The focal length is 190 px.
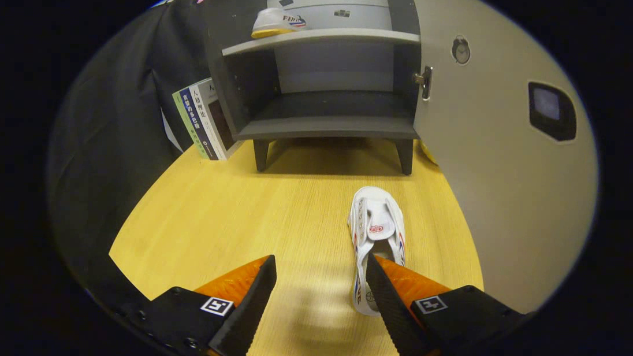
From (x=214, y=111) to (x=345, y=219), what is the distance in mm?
429

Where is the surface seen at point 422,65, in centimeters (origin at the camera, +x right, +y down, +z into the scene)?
(15.4, -19.6, 19.9)

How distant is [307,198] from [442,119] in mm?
281

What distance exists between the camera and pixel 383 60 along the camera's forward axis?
0.425 metres

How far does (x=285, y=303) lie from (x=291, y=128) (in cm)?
33.6

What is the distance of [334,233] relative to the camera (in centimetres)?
30.0

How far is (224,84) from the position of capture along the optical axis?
0.273 metres

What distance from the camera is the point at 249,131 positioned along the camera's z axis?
1.130ft

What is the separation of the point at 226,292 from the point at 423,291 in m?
0.118

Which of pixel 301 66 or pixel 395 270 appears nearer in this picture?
pixel 395 270

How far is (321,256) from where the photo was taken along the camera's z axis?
27.1 cm

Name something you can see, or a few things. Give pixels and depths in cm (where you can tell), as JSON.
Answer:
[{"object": "small clock sticker", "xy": [461, 49]}, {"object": "latch", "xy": [424, 80], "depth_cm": 19.9}, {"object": "wooden table", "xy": [227, 219], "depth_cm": 34.9}, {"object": "dark shoe cabinet", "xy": [326, 125], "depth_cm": 33.2}]

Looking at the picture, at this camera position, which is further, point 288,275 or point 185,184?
point 185,184

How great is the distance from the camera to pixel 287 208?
0.354 m

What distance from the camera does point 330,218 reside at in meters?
0.326

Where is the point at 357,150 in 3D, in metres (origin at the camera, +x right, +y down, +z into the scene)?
(0.102, -0.080, 0.466)

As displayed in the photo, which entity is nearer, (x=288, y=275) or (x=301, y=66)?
(x=288, y=275)

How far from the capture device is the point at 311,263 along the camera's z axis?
0.265 metres
